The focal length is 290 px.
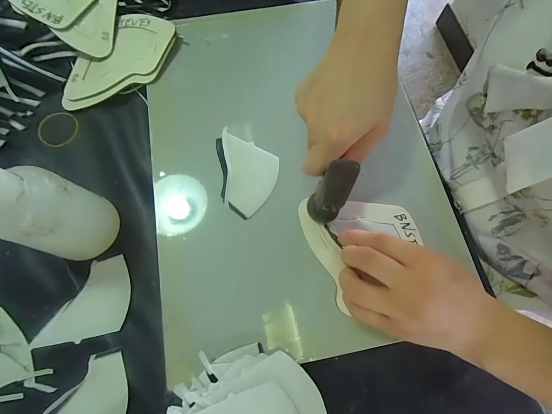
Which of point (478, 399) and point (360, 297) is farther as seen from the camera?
point (478, 399)

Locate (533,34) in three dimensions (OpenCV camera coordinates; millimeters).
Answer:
(165, -110, 183)

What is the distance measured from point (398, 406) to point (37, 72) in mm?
507

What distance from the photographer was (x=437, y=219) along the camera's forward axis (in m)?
0.28

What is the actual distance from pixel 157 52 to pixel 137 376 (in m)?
0.34

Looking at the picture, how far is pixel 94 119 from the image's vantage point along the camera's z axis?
333mm

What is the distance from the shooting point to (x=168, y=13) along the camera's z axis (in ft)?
1.26

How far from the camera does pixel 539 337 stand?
207mm

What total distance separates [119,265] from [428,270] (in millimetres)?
272

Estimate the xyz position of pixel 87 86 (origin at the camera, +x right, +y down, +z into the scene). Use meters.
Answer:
(-0.217, -0.139, 0.332)

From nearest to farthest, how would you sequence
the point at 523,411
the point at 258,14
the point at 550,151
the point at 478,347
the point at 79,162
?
the point at 550,151 → the point at 478,347 → the point at 523,411 → the point at 79,162 → the point at 258,14

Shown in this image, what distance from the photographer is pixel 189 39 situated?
0.35 meters

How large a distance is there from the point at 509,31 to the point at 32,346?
44.1 centimetres

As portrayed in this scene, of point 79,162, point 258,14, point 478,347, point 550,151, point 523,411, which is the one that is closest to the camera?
point 550,151

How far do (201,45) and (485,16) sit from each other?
134.7 cm

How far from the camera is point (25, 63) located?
1.042ft

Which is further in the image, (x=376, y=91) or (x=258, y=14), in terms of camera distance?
(x=258, y=14)

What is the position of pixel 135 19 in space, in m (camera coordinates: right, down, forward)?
(-0.170, -0.228, 0.349)

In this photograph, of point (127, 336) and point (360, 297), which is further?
point (127, 336)

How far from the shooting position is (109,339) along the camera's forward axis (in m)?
0.26

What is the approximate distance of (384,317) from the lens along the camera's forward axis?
21.4 cm

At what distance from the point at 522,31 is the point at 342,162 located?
145mm

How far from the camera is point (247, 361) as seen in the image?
22.7cm
